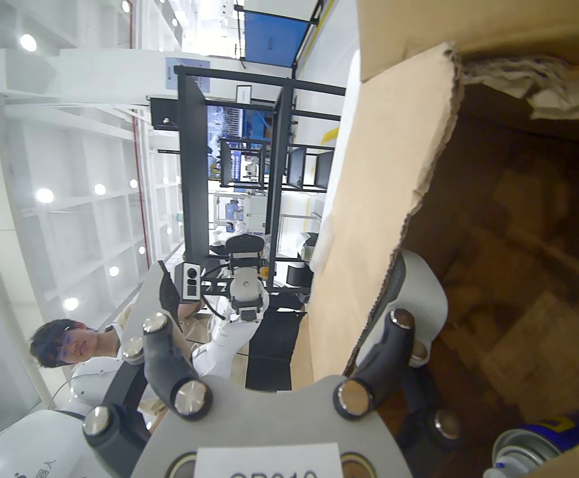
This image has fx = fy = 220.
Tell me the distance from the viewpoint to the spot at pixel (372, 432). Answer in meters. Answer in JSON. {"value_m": 0.059}
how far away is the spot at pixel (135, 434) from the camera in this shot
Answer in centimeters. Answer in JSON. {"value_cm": 6.4}
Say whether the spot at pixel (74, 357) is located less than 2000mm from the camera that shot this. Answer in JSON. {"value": true}
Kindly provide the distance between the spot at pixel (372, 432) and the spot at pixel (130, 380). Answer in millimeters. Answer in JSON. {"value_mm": 77}
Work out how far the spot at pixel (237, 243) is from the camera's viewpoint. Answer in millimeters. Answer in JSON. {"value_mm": 328}
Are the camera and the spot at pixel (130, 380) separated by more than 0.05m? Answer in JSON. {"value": true}
